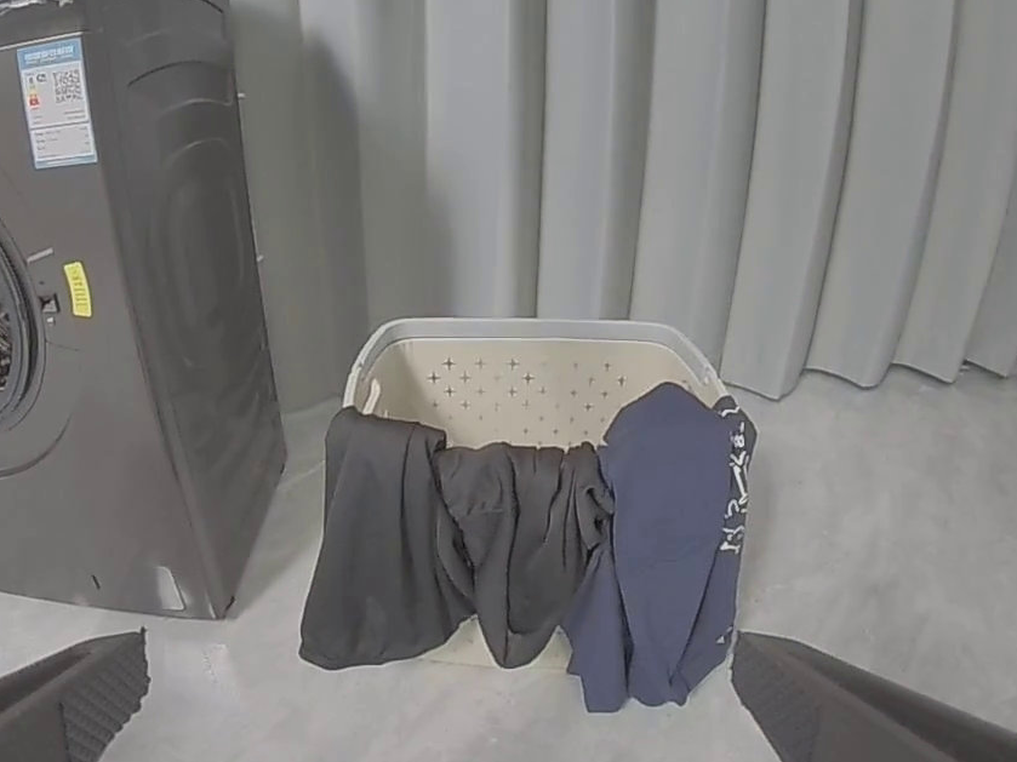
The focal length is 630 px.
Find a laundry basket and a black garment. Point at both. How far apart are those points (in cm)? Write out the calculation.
Laundry basket: at (476, 379), depth ≈ 80.3 cm
Black garment: at (436, 534), depth ≈ 55.8 cm
Offset in the image plane ≈ 13.2 cm
Depth offset = 80.3 - 55.8 = 24.5 cm
Total distance = √(offset in the image plane² + depth offset²) = √(13.2² + 24.5²) = 27.8 cm
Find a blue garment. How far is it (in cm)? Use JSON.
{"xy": [655, 612], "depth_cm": 54.8}
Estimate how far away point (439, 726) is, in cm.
62.8
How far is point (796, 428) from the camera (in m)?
1.12
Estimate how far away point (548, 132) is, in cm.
104.8
